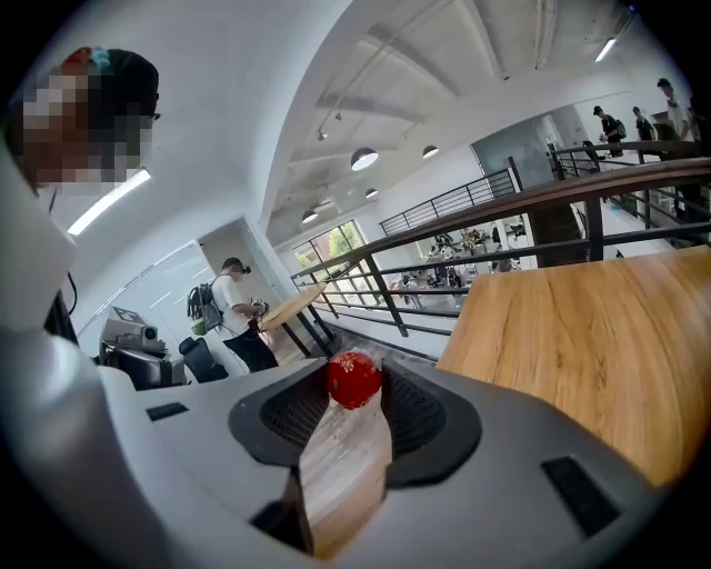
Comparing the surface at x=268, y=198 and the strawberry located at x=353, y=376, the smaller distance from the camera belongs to the strawberry located at x=353, y=376.
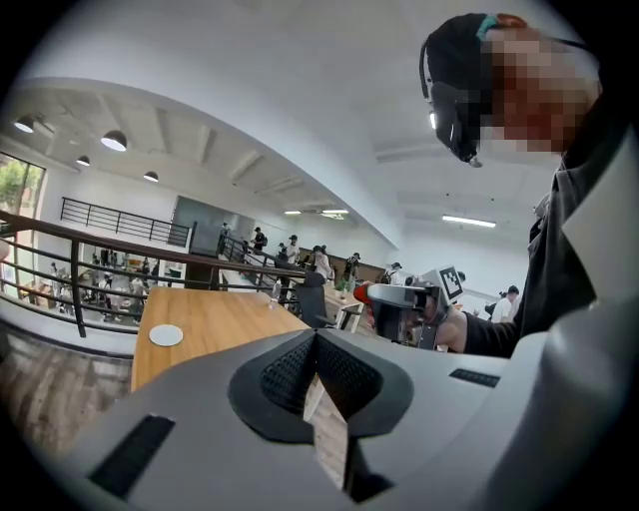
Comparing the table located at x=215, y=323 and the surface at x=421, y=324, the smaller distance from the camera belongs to the surface at x=421, y=324.
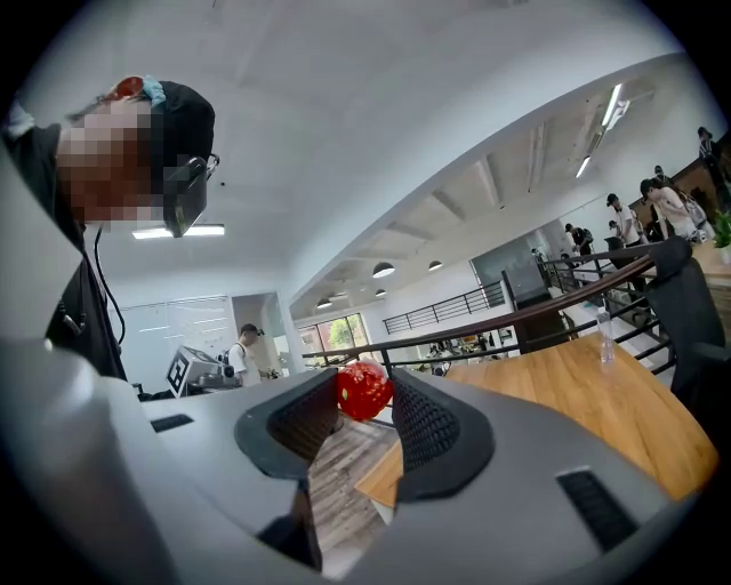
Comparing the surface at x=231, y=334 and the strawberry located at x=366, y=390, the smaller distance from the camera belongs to the strawberry located at x=366, y=390.
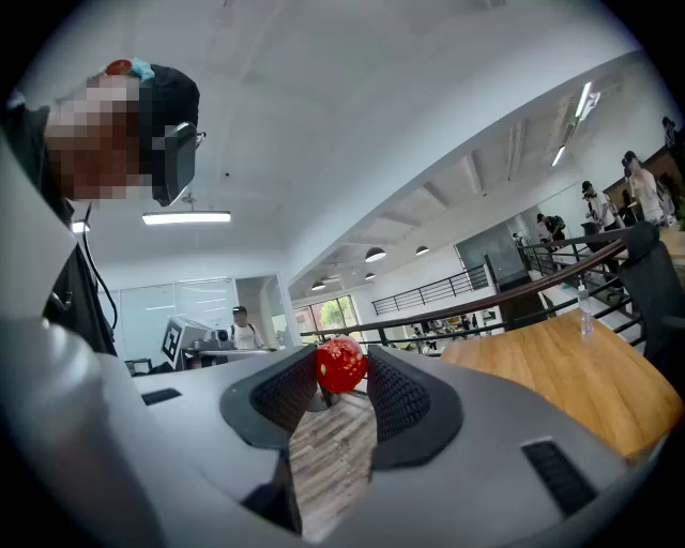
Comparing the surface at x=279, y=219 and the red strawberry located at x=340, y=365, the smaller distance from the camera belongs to the red strawberry located at x=340, y=365.
